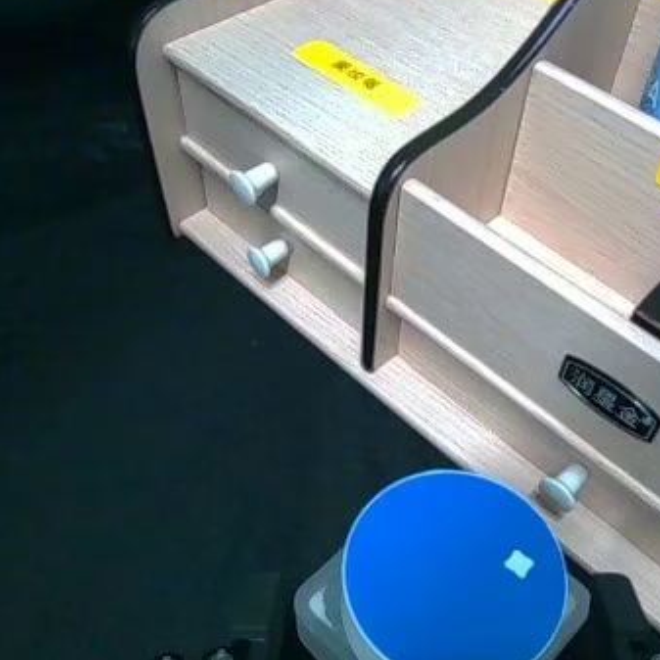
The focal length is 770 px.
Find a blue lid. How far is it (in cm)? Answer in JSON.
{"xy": [455, 566], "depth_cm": 18.3}
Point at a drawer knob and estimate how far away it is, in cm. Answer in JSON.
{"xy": [559, 488], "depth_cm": 23.1}
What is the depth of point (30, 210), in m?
0.325
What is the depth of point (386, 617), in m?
0.175
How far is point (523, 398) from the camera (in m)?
0.228
